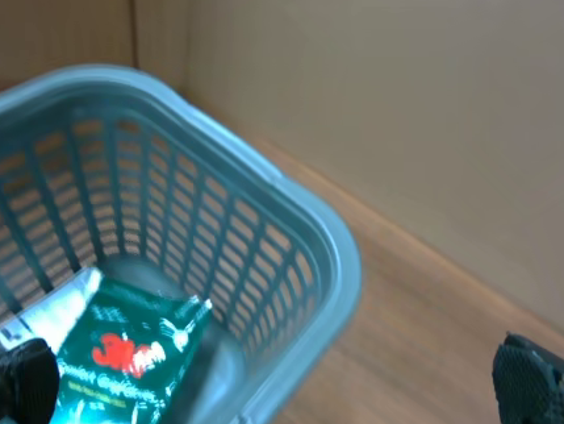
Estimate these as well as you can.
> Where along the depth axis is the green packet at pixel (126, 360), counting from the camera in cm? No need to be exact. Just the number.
43
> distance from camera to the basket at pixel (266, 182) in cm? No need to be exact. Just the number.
34
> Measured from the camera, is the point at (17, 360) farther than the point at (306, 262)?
no
